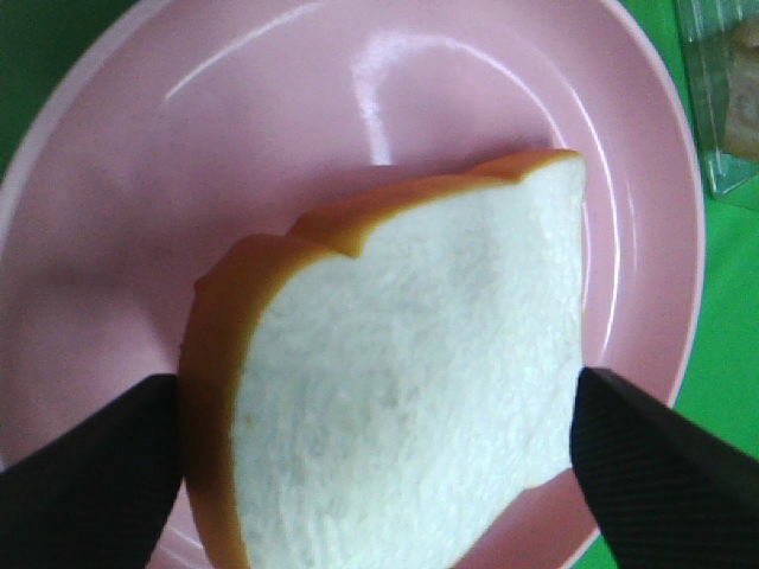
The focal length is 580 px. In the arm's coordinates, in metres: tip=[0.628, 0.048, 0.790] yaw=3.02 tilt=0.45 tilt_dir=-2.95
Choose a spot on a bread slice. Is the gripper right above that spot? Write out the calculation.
Bread slice: pixel (381, 362)
Going straight down, the gripper lands at: (375, 411)
Error right in the picture ~ 0.002 m
Error up in the picture ~ 0.009 m
Picture right, in the arm's axes = (cos(yaw), sin(yaw)) = (cos(3.02), sin(3.02)) = (-0.993, 0.121)
Picture up, in the arm's axes = (-sin(yaw), cos(yaw)) = (-0.121, -0.993)
Move = error right * picture right + error up * picture up = 0.002 * (-0.993, 0.121) + 0.009 * (-0.121, -0.993) = (-0.003, -0.009) m
New position = tip + move = (0.628, 0.048) + (-0.003, -0.009) = (0.625, 0.039) m
Distance to move = sqrt((-0.003)**2 + (-0.009)**2) = 0.009 m
Lined up (within 0.02 m)? 0.009 < 0.02, so yes
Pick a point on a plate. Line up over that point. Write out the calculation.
Plate: pixel (211, 119)
Going straight down, the gripper lands at: (375, 411)
Error right in the picture ~ -0.022 m
Error up in the picture ~ 0.058 m
Picture right, in the arm's axes = (cos(yaw), sin(yaw)) = (cos(3.02), sin(3.02)) = (-0.993, 0.121)
Picture up, in the arm's axes = (-sin(yaw), cos(yaw)) = (-0.121, -0.993)
Move = error right * picture right + error up * picture up = -0.022 * (-0.993, 0.121) + 0.058 * (-0.121, -0.993) = (0.015, -0.060) m
New position = tip + move = (0.628, 0.048) + (0.015, -0.060) = (0.643, -0.012) m
Distance to move = sqrt(0.015**2 + (-0.060)**2) = 0.062 m
Lined up before moving (within 0.02 m)? 0.062 >= 0.02, so no
